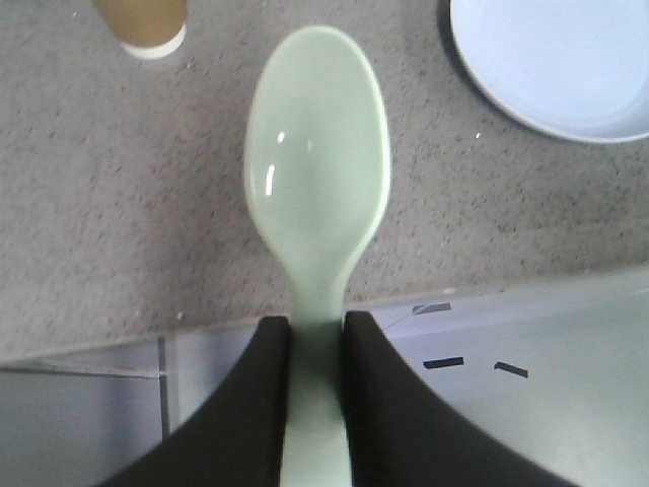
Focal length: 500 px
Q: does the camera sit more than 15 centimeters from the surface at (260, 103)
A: Nope
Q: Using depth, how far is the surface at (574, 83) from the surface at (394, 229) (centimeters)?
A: Roughly 20.4 centimeters
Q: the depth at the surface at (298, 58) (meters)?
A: Roughly 0.120 meters
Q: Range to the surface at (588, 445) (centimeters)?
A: Roughly 104.1 centimeters
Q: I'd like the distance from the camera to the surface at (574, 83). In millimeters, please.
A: Roughly 431 millimeters
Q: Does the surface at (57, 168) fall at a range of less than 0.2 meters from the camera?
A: Nope
